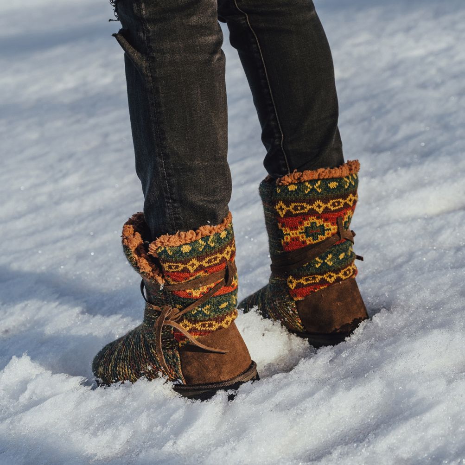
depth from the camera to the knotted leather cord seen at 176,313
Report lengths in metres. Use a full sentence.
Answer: Measured from the camera, the knotted leather cord seen at 176,313 is 1.21 metres away.
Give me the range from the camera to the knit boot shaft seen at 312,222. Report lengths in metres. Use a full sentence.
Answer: Looking through the camera, the knit boot shaft seen at 312,222 is about 1.28 metres away.
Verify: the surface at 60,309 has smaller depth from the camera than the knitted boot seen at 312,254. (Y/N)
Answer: N
